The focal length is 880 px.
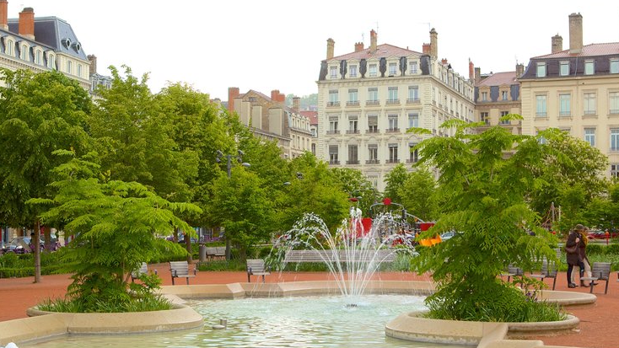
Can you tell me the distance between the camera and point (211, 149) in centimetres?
4693

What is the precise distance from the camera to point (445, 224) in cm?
1615

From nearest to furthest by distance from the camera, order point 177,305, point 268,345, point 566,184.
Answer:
point 268,345
point 177,305
point 566,184

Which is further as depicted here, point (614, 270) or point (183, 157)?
point (183, 157)

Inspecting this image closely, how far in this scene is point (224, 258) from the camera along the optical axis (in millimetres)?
44837

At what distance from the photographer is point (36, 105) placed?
1218 inches

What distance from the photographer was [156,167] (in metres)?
37.0

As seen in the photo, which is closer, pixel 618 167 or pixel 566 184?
pixel 566 184

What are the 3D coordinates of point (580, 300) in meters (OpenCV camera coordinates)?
(6.36, 2.97, 20.67)

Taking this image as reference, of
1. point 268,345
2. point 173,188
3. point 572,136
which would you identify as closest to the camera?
point 268,345

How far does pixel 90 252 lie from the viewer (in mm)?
17846

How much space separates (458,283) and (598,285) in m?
12.4

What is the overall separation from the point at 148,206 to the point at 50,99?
14.5m

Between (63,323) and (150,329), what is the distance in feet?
5.52

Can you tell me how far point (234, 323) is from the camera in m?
19.1

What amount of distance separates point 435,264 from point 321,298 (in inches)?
369

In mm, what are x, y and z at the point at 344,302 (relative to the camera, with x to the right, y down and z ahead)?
(952, 3487, 23959)

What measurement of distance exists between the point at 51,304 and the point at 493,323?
9298 mm

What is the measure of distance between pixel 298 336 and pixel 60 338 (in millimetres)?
4535

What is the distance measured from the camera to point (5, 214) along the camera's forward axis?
3229 centimetres

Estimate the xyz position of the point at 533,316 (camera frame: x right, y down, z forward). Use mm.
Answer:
(4118, 2622, 16205)

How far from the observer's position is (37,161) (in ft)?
98.6
